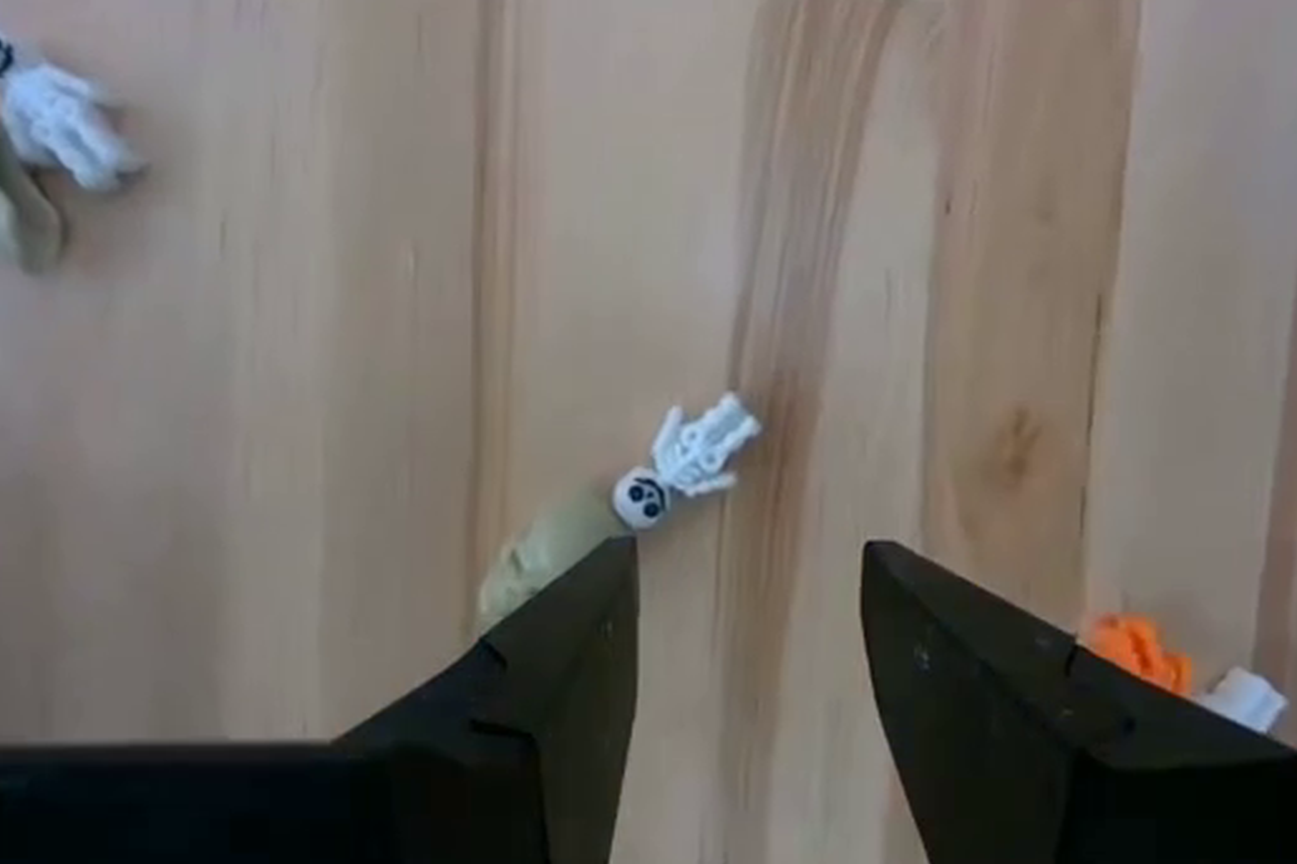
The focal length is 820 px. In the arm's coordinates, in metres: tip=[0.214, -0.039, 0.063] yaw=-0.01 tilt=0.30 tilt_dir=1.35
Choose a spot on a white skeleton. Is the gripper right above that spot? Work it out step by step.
White skeleton: at (54, 102)
Going straight down, the gripper lands at: (704, 501)
Error right in the image ≈ -0.130 m
Error up in the image ≈ 0.082 m
Image right, in the arm's axes = (cos(yaw), sin(yaw)) = (cos(-0.01), sin(-0.01)) = (1.000, -0.010)
Image up, in the arm's axes = (-sin(yaw), cos(yaw)) = (0.010, 1.000)
Move = error right × image right + error up × image up = -0.130 × (1.000, -0.010) + 0.082 × (0.010, 1.000) = (-0.129, 0.083) m
Target = tip + move = (0.214, -0.039) + (-0.129, 0.083) = (0.085, 0.044) m
Length of the move = √((-0.129)² + 0.083²) = 0.153 m
Lined up (within 0.02 m)? 0.153 ≥ 0.02, so no
